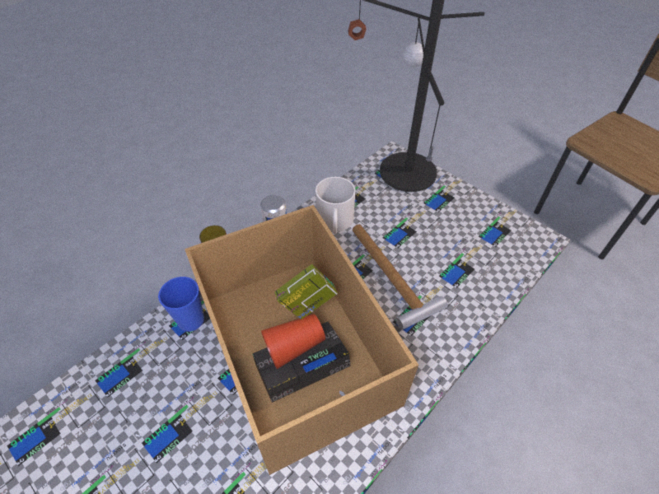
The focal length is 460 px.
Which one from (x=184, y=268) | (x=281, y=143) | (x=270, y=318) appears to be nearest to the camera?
(x=270, y=318)

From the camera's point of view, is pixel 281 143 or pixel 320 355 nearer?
pixel 320 355

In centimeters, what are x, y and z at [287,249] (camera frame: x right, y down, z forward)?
(-8.9, 0.4, 95.8)

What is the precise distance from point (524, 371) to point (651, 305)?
731mm

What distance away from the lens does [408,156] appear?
1.171m

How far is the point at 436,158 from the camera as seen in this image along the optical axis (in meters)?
2.696

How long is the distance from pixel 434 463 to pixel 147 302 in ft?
4.494

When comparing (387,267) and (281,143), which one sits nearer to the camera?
(387,267)

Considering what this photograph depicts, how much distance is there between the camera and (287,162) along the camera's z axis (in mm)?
2668

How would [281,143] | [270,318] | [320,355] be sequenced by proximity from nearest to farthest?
[320,355]
[270,318]
[281,143]

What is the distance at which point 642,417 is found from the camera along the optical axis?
5.662 ft

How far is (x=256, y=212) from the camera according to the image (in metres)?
2.411

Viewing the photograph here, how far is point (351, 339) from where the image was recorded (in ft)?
2.960

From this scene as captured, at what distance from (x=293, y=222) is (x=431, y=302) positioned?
32.4 centimetres

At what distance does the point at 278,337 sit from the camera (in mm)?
774

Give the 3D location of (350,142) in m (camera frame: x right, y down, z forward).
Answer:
(0.129, -0.645, 2.794)

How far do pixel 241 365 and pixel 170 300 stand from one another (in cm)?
19.1

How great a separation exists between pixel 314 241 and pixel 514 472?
1.232 meters

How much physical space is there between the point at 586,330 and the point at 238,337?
1680mm

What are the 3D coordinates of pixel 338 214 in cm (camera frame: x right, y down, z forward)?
(2.0, -7.5, 104.2)

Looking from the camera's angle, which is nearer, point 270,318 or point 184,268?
point 270,318

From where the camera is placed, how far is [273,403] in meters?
0.821

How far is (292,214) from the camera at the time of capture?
2.919 feet
